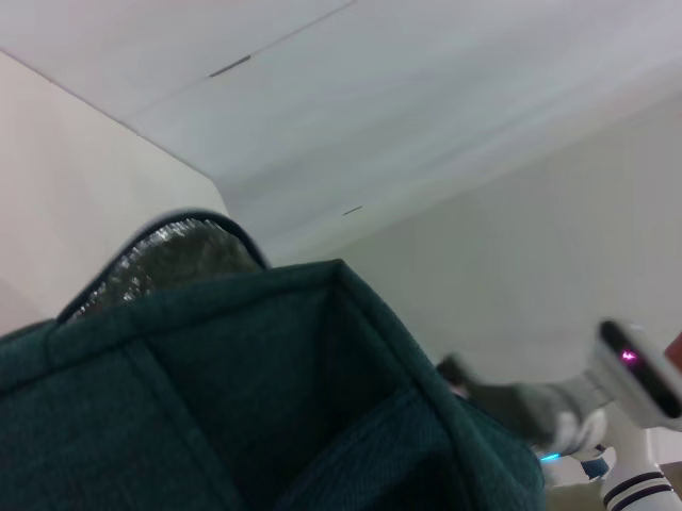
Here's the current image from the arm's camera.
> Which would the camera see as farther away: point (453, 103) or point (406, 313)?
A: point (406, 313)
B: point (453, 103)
A
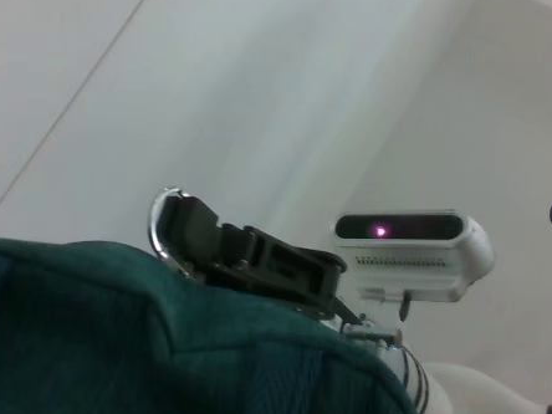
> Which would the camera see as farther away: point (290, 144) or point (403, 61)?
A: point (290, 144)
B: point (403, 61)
B
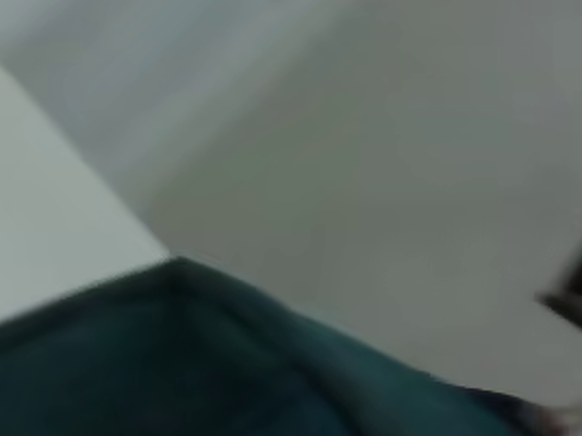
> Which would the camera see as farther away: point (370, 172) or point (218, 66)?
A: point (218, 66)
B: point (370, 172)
B
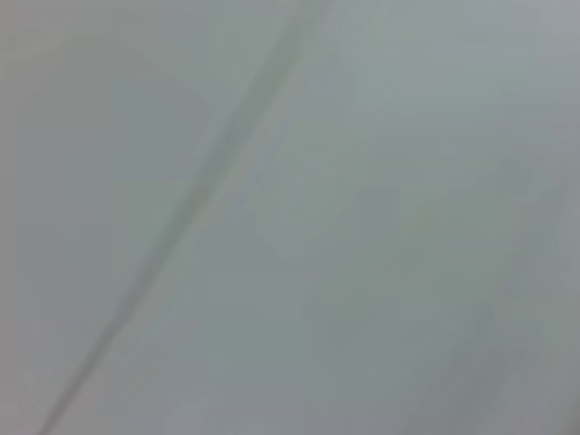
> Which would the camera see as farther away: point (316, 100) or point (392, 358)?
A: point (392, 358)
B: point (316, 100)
A
